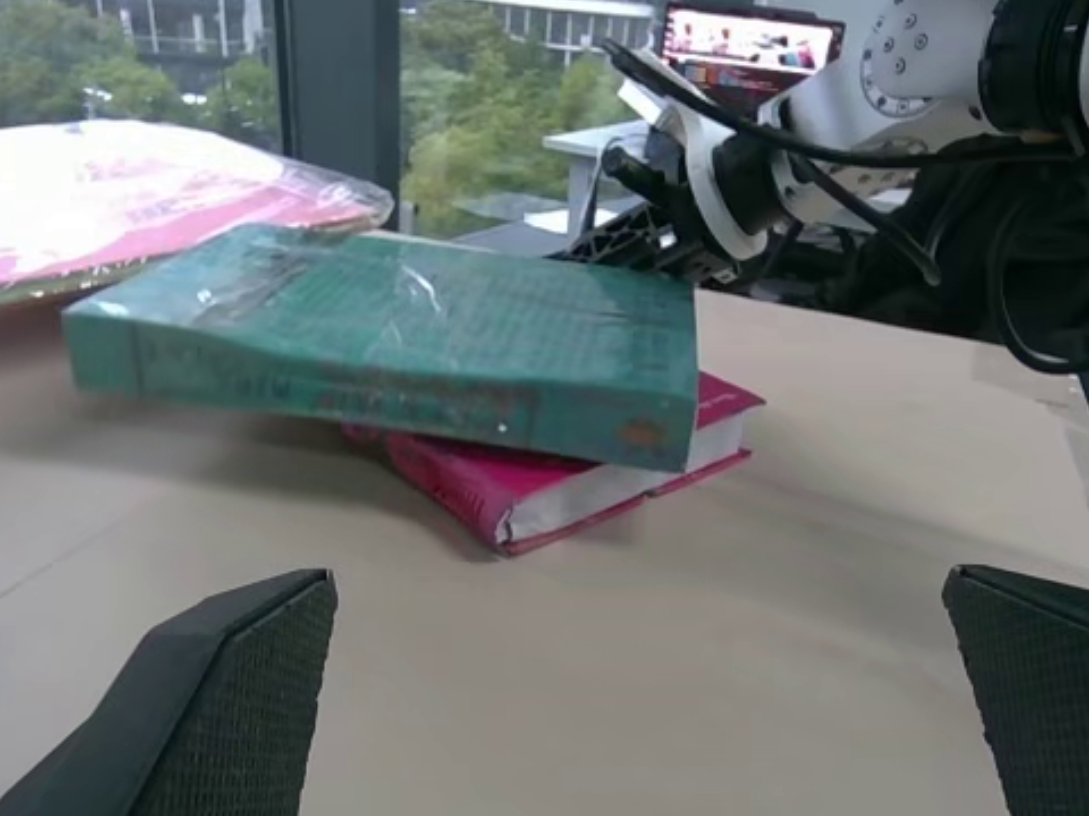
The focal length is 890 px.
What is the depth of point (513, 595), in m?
0.310
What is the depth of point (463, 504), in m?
0.345
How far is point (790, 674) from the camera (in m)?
0.287
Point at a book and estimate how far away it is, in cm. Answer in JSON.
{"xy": [432, 338], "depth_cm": 35.8}
